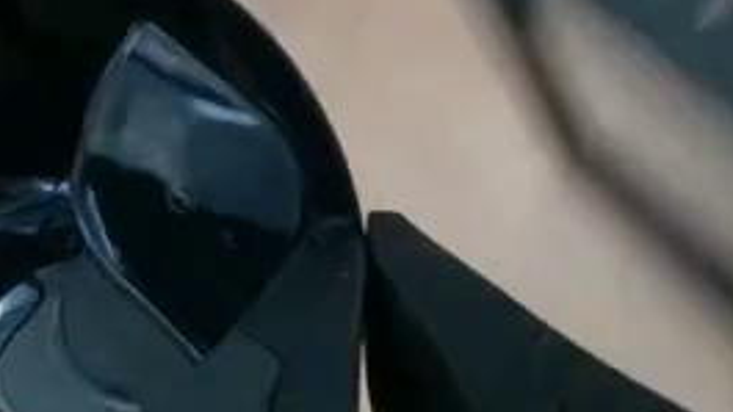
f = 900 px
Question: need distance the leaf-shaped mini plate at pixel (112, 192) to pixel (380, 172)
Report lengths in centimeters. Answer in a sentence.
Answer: Between the leaf-shaped mini plate at pixel (112, 192) and pixel (380, 172), the distance is 28.3 centimetres.

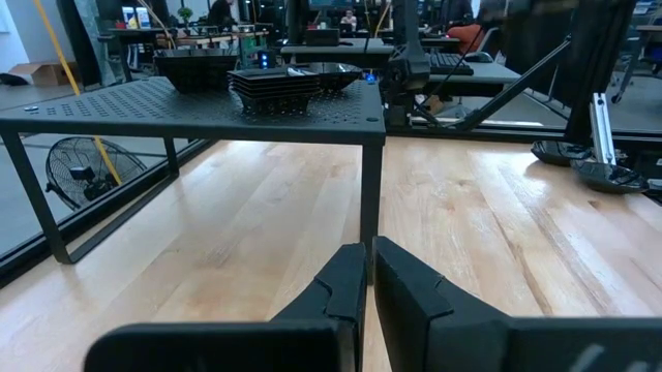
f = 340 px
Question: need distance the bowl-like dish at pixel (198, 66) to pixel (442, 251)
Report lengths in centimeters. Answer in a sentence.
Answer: Between the bowl-like dish at pixel (198, 66) and pixel (442, 251), the distance is 33.7 centimetres.

